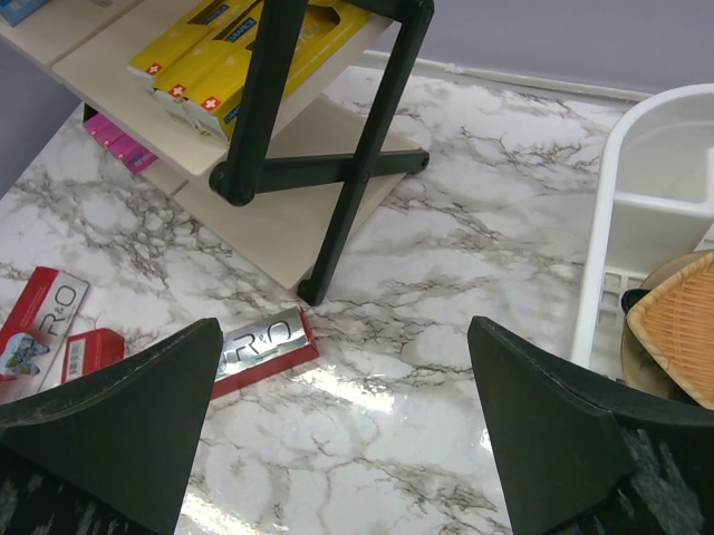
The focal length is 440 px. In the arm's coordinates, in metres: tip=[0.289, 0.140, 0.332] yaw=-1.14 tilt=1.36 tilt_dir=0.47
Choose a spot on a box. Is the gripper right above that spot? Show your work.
Box: at (330, 22)
Spot straight below the gripper: (410, 440)
Offset right in the image ≈ -0.024 m
Offset up in the image ≈ 0.271 m
Image right, in the arm's axes = (cos(yaw), sin(yaw)) = (cos(-1.14), sin(-1.14)) = (0.418, -0.909)
Image up, in the arm's axes = (-sin(yaw), cos(yaw)) = (0.909, 0.418)
Move = offset right × image right + offset up × image up = -0.024 × (0.418, -0.909) + 0.271 × (0.909, 0.418) = (0.236, 0.135) m
Goal = tip + move = (0.289, 0.140) + (0.236, 0.135) = (0.525, 0.275) m
Length of the move = √(0.236² + 0.135²) = 0.272 m
Lined up (within 0.02 m)? 0.272 ≥ 0.02, so no
